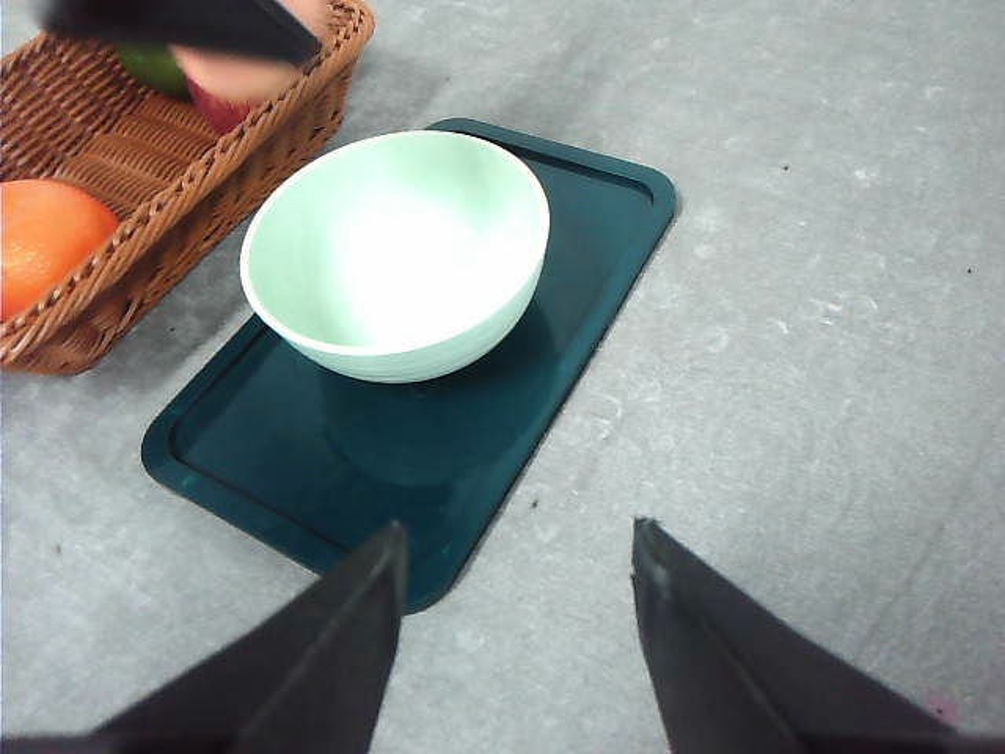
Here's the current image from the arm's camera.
What's the green bowl's width?
Best guess: 129 mm.
Which is nearer to us in this shot, the dark tray or the green bowl?
Closer: the dark tray
From the green bowl at pixel x=394, y=252, how far is the dark tray at pixel x=473, y=456?
About 116 mm, straight-line.
how far the wicker basket at pixel x=142, y=151 from the orange fruit at pixel x=47, y=236
Around 146 mm.
